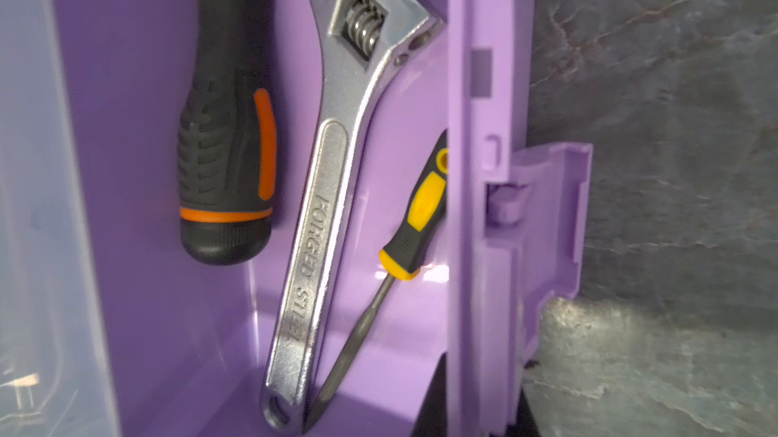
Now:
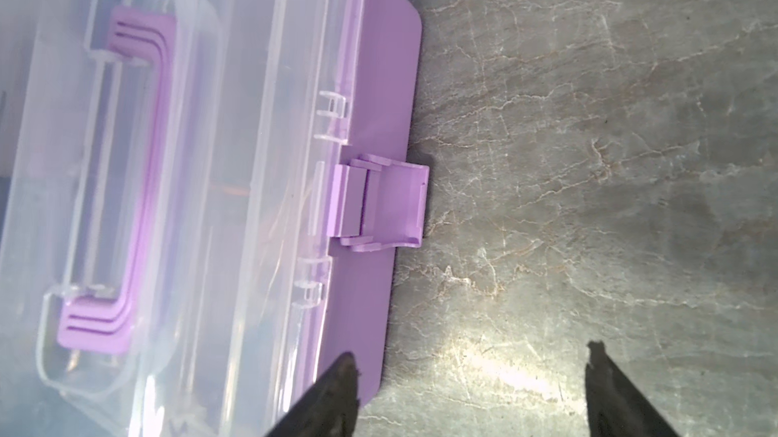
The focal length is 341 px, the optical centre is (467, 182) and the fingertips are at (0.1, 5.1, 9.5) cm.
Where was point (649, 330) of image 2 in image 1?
[648, 285]
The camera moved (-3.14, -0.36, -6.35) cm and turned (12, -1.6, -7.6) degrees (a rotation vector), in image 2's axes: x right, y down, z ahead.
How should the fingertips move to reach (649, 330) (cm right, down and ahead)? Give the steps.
In image 1: (648, 285)
Lens distortion: small
Without the rotation = (648, 285) rotated by (-12, 1.6, 7.6) degrees = (657, 400)
Shift in y = 400 - 330 = 70 px
Pixels from centre = 400 - 182 = 218 px
Depth = (focal length × move down - pixels from centre × move ahead) / shift = (341 × (-0.36) - 218 × (-6.35)) / 70 = (-122.76 - (-1384.3)) / 70 = 1261.54 / 70 = 18.0 cm
Right of the camera ≈ 9.6 cm
Down from the camera ≈ 7.3 cm
Offset = (right, down, depth) - fingertips = (9.6, 7.3, 18.0) - (0.1, 5.1, 9.5) = (9.5, 2.2, 8.5) cm
If I closed now, would that point be between the fingertips? no
